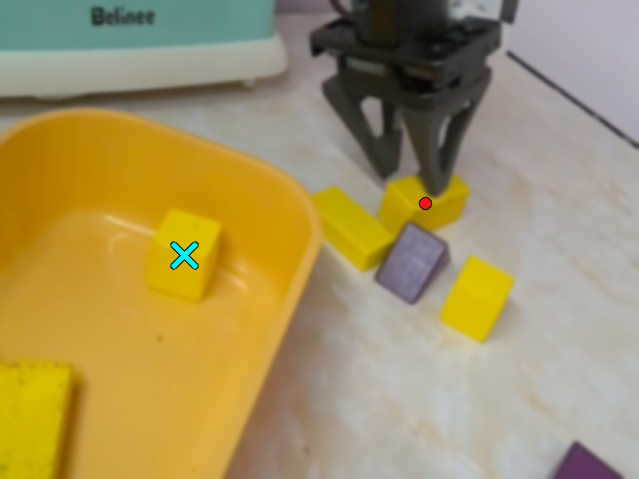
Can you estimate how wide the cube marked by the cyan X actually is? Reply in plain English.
Looks like 0.034 m.
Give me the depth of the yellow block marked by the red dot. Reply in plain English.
Around 0.406 m.
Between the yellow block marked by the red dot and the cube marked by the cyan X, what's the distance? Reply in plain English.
Around 0.164 m, point to point.
